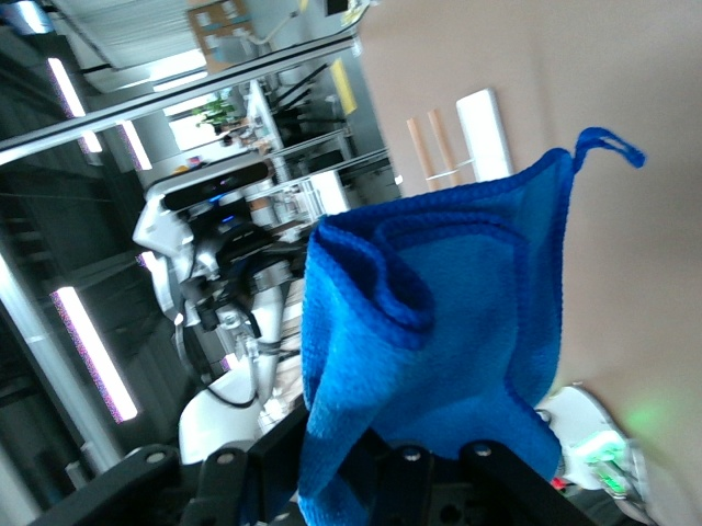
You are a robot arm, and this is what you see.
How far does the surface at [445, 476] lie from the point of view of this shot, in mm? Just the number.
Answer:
105
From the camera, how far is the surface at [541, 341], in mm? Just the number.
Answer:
155
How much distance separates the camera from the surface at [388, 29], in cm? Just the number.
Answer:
103
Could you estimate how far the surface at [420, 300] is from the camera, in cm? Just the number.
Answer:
10
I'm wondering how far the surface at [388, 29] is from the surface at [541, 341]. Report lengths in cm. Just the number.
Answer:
106
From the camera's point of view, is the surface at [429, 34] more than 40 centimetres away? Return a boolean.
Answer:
True
